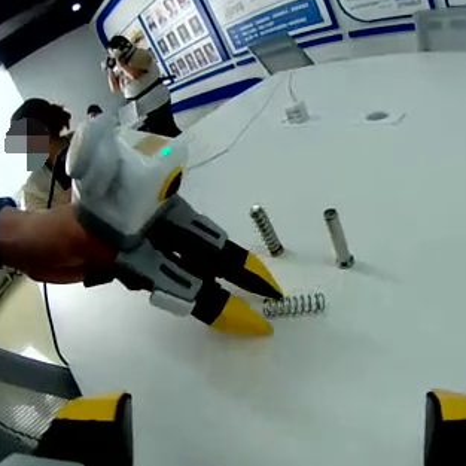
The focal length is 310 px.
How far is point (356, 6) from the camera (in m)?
1.637
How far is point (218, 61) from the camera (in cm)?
270.9
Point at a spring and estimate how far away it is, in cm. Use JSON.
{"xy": [301, 304], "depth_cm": 25.9}
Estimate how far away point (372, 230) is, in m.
0.296
